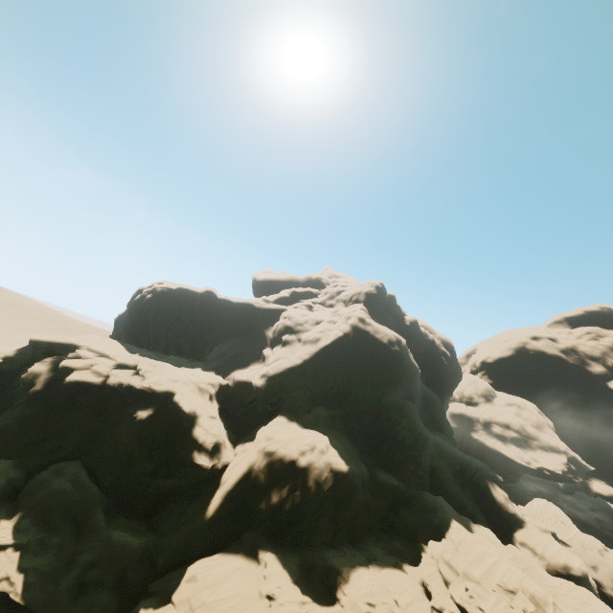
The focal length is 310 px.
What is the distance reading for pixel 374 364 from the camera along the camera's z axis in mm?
40812

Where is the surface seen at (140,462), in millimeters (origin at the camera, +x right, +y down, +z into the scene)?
(-13902, 13021, 25641)

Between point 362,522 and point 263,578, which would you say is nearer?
point 263,578

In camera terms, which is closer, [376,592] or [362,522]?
[376,592]

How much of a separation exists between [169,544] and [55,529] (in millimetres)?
7828

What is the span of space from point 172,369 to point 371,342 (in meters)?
25.5

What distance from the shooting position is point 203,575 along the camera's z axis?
65.6 feet

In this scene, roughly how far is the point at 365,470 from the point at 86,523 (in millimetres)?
23786

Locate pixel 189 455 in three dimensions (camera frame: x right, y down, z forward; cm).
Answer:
(-963, 1222, 2516)

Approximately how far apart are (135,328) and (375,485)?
4295cm

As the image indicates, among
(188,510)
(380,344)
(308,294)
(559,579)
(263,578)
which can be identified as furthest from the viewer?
(308,294)

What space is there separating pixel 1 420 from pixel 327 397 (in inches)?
1278

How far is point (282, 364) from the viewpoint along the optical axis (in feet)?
125

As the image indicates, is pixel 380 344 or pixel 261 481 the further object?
pixel 380 344

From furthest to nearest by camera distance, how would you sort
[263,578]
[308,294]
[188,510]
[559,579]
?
[308,294] → [559,579] → [188,510] → [263,578]

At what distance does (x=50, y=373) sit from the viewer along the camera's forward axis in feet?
99.7

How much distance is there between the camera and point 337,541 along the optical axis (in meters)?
25.8

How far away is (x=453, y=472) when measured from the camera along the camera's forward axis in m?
41.8

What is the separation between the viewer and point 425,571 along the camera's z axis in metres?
21.6

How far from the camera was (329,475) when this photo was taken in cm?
2652

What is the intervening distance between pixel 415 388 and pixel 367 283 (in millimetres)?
20667

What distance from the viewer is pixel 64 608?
715 inches

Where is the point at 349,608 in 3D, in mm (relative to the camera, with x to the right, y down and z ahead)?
(2751, 19503, 19781)
